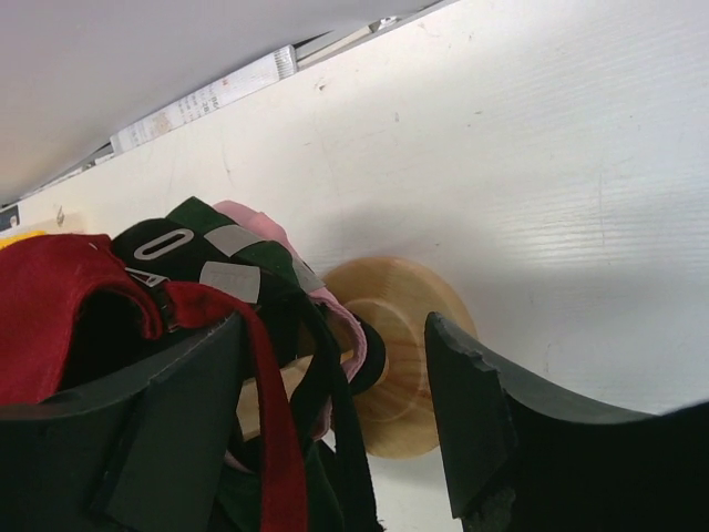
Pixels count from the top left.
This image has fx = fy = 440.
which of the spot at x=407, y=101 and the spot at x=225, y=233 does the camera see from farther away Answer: spot at x=407, y=101
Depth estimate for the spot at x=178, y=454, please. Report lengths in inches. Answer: 3.6
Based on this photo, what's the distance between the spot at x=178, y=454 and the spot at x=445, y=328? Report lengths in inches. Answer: 3.0
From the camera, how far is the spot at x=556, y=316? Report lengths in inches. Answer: 11.0
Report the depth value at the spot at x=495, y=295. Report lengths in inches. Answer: 11.8
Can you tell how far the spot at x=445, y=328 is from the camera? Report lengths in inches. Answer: 4.9
